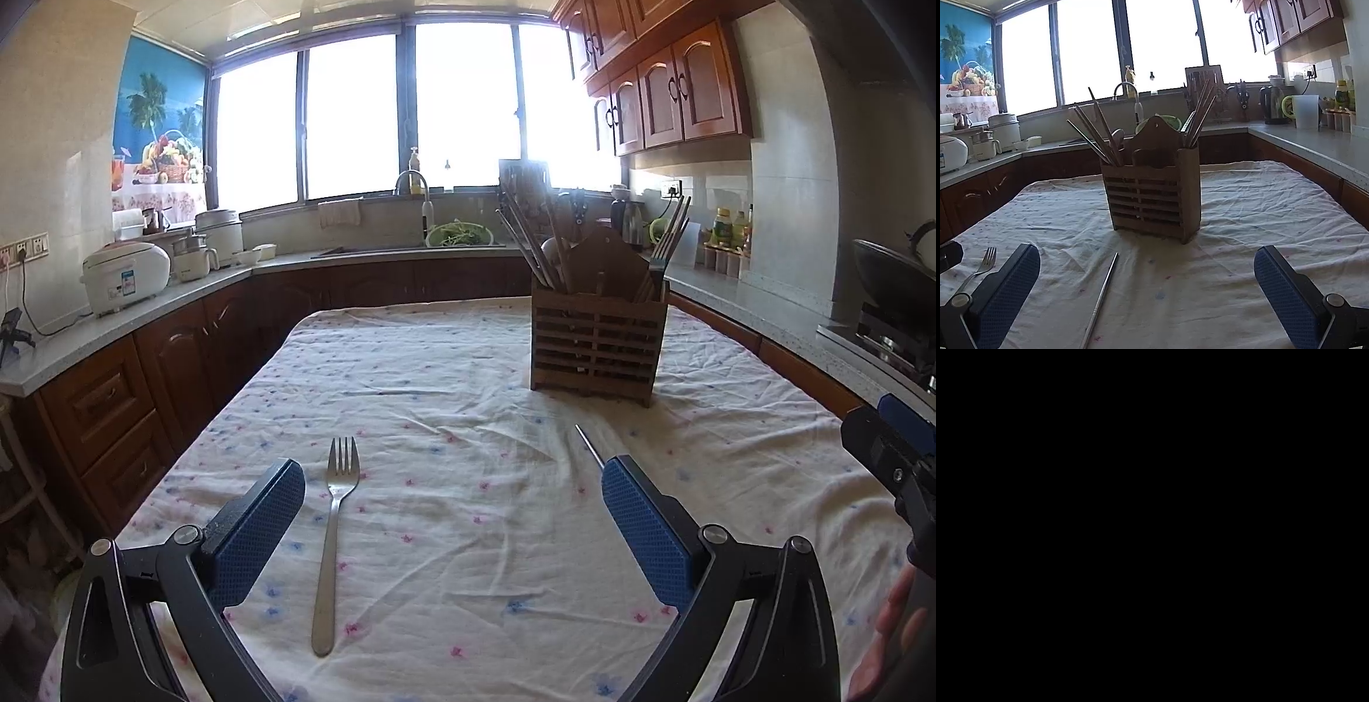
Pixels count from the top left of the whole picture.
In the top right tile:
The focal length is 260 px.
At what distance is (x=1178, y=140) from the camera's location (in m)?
0.40

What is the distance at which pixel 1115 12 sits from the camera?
1.94m

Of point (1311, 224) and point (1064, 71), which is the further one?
point (1064, 71)

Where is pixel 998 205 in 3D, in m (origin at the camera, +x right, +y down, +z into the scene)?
(-0.901, 0.181, 1.284)

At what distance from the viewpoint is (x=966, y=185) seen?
3.448 feet

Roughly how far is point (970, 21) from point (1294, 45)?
2678mm

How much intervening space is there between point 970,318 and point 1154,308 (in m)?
0.22

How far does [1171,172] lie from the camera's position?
1.156ft

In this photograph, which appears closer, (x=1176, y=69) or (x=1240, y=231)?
(x=1240, y=231)

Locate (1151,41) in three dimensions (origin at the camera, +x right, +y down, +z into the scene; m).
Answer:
(-0.023, -1.129, 1.982)

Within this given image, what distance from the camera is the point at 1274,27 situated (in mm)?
1231

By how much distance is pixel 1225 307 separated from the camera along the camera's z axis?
22.9 cm

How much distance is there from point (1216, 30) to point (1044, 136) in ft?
5.76

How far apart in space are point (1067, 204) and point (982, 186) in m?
0.92

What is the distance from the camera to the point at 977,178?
113.2 cm

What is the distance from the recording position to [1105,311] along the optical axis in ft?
0.80

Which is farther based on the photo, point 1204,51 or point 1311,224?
point 1204,51

